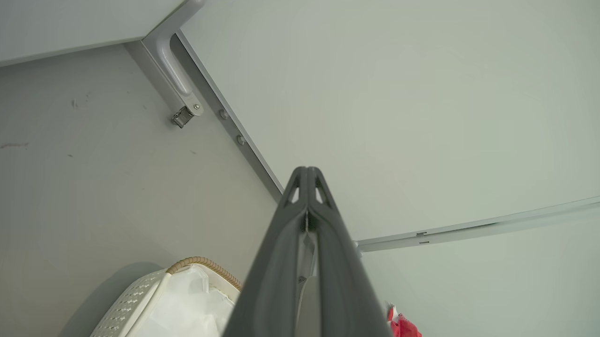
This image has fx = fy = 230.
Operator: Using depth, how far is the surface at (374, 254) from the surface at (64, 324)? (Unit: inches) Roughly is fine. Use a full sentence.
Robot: The distance from the surface at (374, 254) to the surface at (64, 324) is 37 in.
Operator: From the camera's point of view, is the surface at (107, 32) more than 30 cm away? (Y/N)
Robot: Y
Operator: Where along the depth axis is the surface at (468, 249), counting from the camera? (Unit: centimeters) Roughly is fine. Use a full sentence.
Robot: The distance between the lens and the surface at (468, 249) is 86 cm.
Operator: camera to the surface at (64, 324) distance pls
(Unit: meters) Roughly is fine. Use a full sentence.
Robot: The depth of the surface at (64, 324) is 0.31 m.
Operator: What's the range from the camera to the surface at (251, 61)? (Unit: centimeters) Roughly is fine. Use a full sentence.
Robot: The surface at (251, 61) sits 54 cm from the camera.
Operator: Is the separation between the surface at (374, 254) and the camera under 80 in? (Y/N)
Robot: Y
